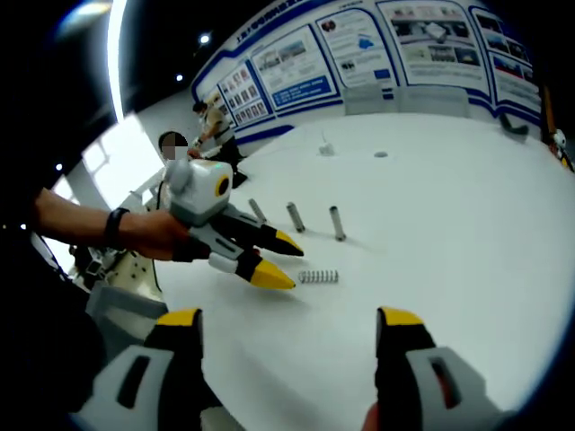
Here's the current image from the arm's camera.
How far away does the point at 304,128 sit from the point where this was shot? 1006mm
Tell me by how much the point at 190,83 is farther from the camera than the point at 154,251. 2976mm
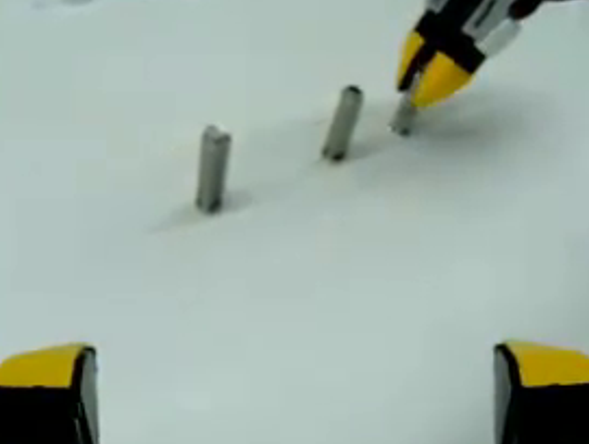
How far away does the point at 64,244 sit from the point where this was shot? 231mm
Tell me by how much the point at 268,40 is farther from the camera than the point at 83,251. 187mm
